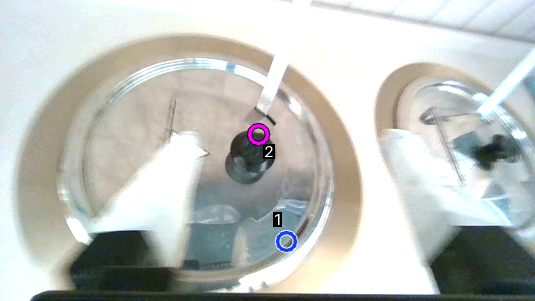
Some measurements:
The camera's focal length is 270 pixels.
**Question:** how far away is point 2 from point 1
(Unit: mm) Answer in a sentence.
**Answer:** The direct distance between point 1 and point 2 works out to 104 millimeters.

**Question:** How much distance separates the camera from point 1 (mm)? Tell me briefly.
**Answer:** The depth of point 1 is 242 millimeters.

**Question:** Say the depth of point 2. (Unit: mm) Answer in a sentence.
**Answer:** From the look of it, point 2 is 270 millimeters from the camera.

